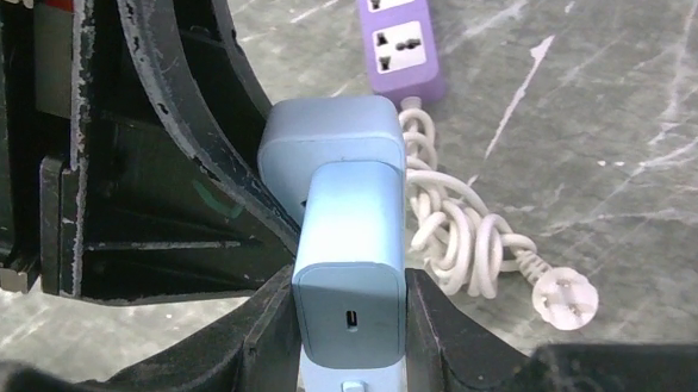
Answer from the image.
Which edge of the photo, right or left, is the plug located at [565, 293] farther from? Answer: left
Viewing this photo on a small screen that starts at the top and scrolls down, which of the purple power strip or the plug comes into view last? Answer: the plug
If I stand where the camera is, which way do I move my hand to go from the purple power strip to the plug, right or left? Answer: right
